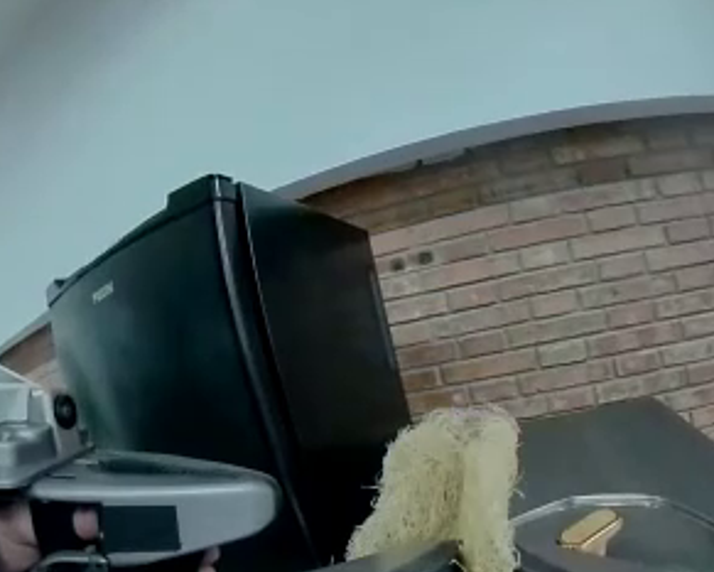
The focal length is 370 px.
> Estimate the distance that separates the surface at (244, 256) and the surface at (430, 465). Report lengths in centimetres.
34.4 centimetres
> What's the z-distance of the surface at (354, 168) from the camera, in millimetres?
870 millimetres
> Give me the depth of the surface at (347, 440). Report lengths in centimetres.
47.7 centimetres
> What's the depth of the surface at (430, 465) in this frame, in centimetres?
11.2 centimetres
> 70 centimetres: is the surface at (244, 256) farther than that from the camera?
nope
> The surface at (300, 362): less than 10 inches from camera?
nope
